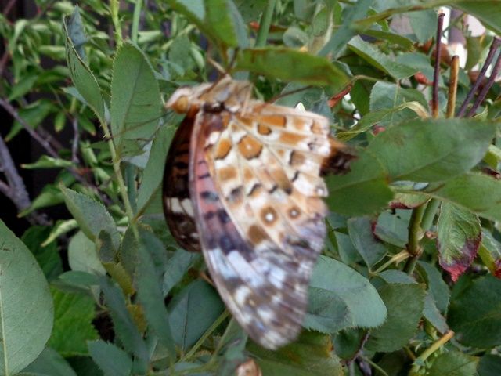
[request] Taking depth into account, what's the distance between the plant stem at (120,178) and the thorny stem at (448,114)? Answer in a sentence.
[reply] Between the plant stem at (120,178) and the thorny stem at (448,114), the distance is 6.0 cm.
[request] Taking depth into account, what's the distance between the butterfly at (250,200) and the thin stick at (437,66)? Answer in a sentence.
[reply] Between the butterfly at (250,200) and the thin stick at (437,66), the distance is 5.2 cm.
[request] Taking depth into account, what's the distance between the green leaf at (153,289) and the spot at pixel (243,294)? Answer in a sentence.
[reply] Between the green leaf at (153,289) and the spot at pixel (243,294), the distance is 1.4 cm.
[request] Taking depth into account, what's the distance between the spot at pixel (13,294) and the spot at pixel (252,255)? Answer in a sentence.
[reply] Between the spot at pixel (13,294) and the spot at pixel (252,255), the distance is 4.6 cm.
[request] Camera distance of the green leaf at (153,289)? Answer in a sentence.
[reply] The green leaf at (153,289) is at a depth of 13.2 cm.
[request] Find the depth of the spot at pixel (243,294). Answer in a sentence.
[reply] From where the picture was taken, the spot at pixel (243,294) is about 12.9 cm away.
